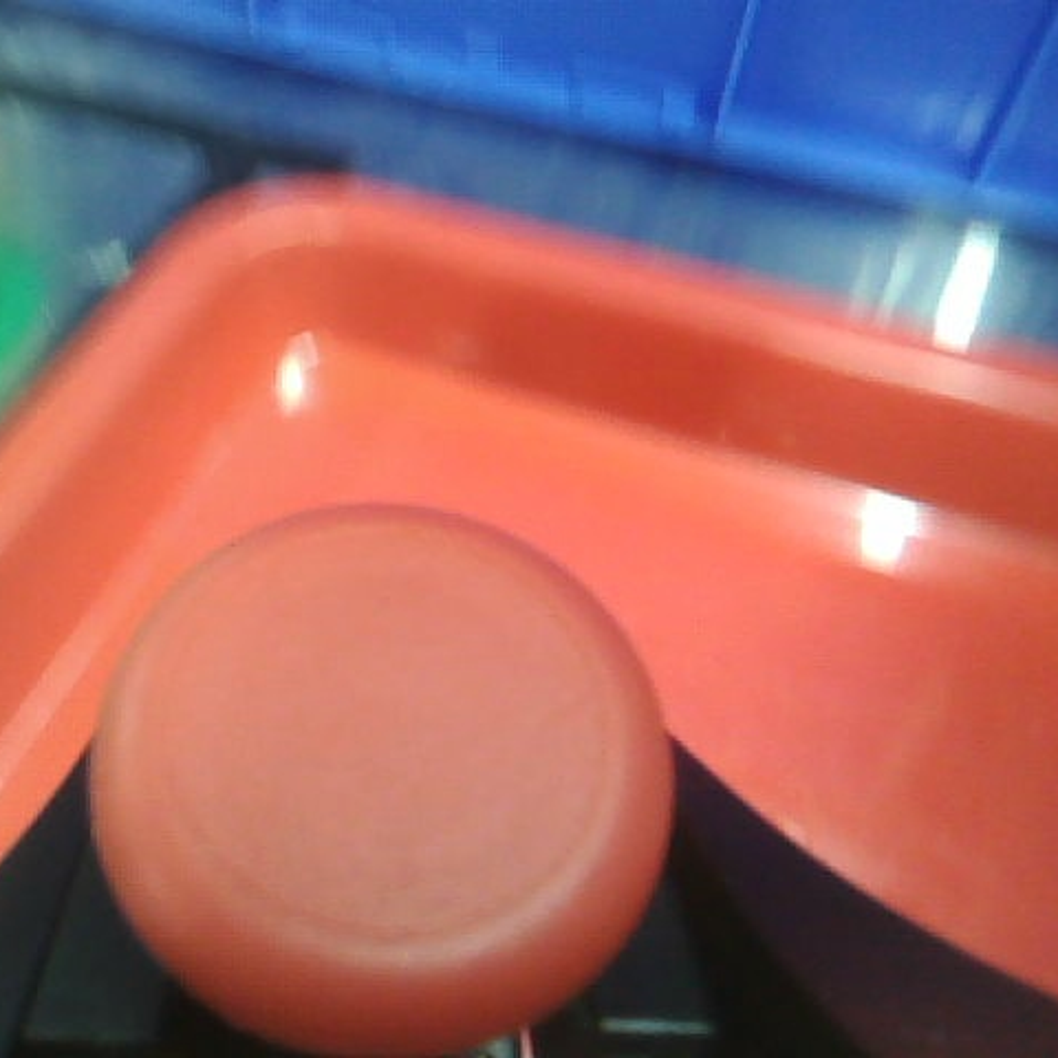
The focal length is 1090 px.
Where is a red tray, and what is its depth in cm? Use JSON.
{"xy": [816, 508], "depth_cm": 22.0}
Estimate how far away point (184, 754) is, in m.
0.070
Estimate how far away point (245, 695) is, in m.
0.073
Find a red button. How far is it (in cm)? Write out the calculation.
Position in the image: (384, 761)
Endpoints: (93, 780), (668, 780)
Span in the image = 668 - 93 = 575 px
True span ~ 3.8 cm
Depth = focal length * true span / span in the image = 1090 * 3.8 / 575 = 7.2 cm
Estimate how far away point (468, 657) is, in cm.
7.5
